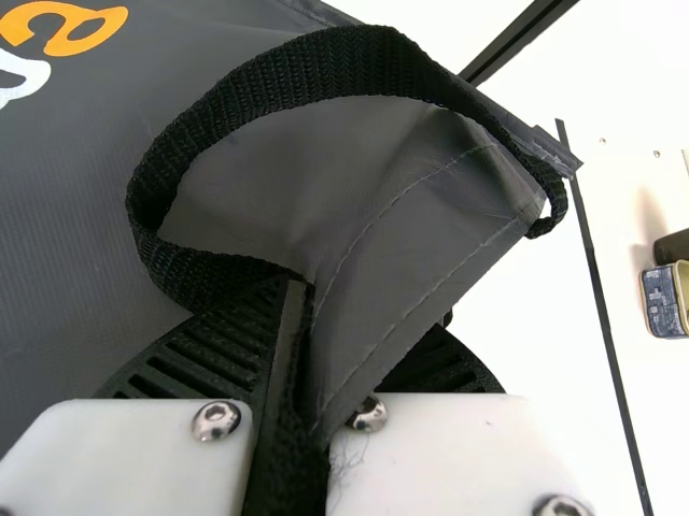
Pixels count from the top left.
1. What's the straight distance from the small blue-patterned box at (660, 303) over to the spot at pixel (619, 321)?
About 0.062 meters.
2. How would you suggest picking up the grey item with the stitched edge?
Lift it by the black strap loop.
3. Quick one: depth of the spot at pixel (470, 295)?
Roughly 0.438 meters.
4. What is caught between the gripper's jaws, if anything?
A dark strap and stitched grey fabric.
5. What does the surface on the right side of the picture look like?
It is a bright white surface with a thin dark line running across it.
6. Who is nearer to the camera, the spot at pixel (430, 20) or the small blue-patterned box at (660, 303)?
The closer one is the spot at pixel (430, 20).
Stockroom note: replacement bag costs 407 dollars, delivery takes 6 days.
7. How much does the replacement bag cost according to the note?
The replacement bag costs 407 dollars.
